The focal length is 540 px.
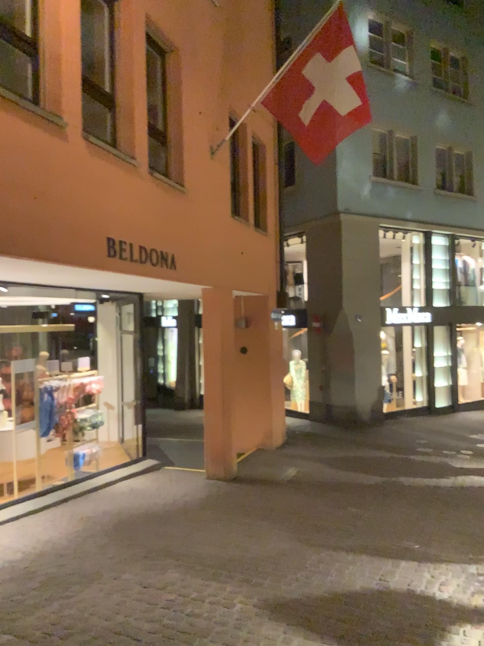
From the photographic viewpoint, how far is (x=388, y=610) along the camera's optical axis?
11.5ft

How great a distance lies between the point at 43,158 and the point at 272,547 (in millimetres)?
3533

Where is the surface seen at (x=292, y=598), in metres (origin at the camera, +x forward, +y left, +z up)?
(3.64, -0.35, -1.90)

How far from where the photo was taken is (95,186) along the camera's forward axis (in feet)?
14.9

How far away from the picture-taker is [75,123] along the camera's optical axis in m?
4.32

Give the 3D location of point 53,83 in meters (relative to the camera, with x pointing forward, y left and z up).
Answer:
(4.14, 1.44, 1.78)

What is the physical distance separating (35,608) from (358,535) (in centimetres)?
272

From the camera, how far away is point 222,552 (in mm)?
4336

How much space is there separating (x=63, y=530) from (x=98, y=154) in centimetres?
329

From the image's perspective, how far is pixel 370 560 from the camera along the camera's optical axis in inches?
169

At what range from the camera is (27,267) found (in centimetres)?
403

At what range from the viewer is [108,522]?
16.3 ft

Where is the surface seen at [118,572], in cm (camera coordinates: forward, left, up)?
(391, 89, -186)

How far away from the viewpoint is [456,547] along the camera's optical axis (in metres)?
4.54

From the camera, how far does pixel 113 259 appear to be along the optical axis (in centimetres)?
466
